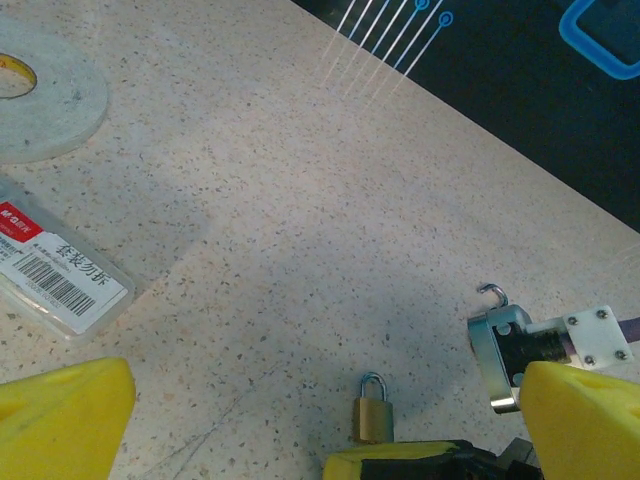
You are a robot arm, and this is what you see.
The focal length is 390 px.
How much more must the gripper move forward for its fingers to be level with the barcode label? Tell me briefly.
Looks like 3.4 inches.
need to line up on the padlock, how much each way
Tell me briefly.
Shift it 1.1 inches right and 5.0 inches down.
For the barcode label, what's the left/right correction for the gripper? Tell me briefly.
Around 5.1 inches left.
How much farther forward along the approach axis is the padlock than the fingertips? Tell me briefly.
Approx. 3.7 inches.
